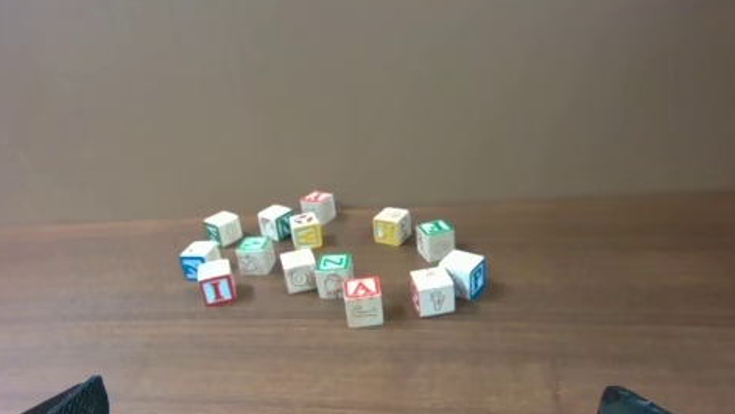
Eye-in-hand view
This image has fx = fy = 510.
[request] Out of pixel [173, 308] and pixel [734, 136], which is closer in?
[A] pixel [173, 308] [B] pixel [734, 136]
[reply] A
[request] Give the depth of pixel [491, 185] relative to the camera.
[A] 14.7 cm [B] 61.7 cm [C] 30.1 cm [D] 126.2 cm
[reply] B
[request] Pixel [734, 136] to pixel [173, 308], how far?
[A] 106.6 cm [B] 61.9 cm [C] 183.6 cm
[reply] B
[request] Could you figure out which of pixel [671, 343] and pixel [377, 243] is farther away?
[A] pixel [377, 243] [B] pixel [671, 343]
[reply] A
